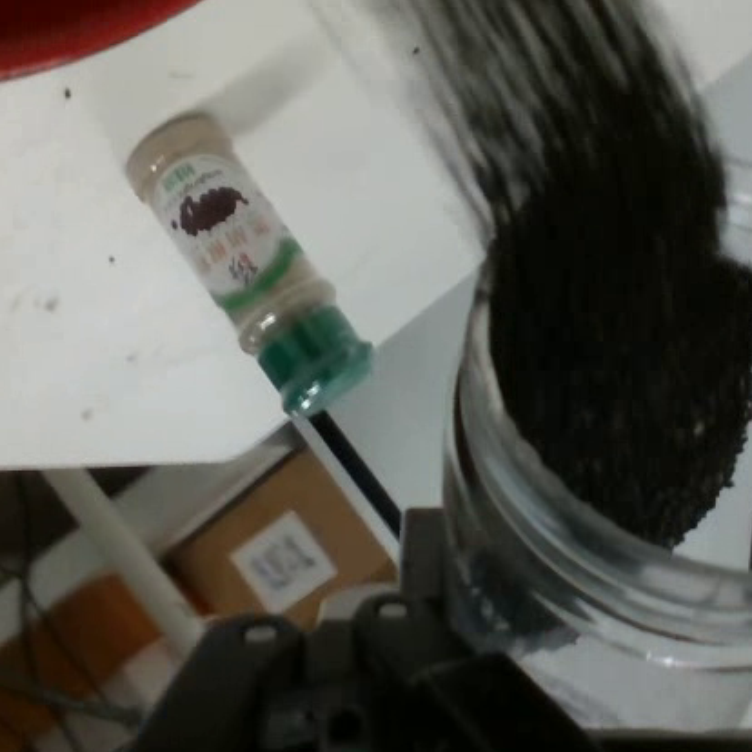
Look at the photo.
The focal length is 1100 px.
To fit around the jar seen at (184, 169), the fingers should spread 3.3 centimeters.
